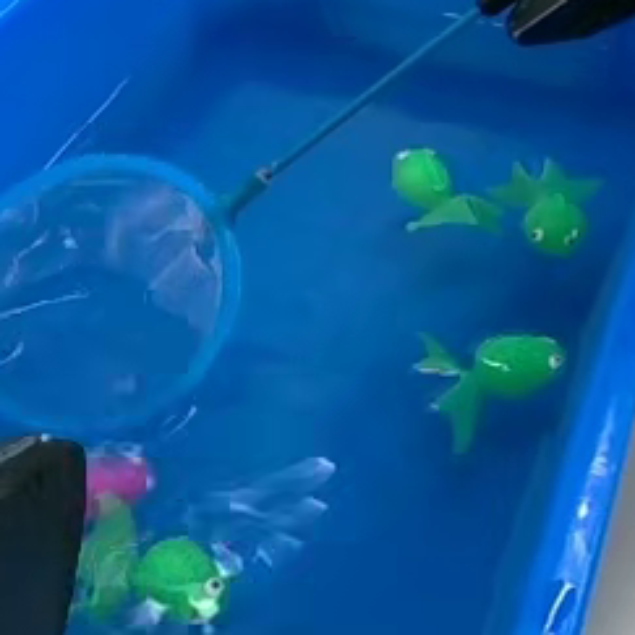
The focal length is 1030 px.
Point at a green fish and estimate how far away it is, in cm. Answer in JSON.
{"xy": [516, 364], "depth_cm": 25.1}
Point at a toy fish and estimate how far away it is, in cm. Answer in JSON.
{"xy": [550, 199], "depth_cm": 30.7}
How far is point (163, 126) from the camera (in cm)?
33.2
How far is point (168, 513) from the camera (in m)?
0.229
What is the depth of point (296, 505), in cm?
23.3
